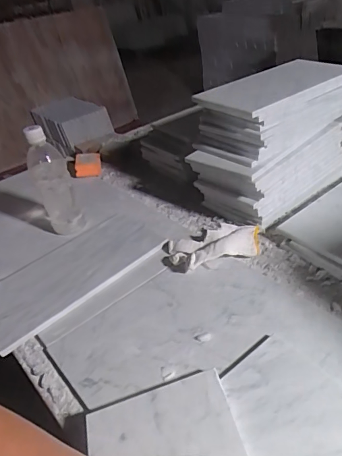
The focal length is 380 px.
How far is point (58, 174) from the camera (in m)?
0.681
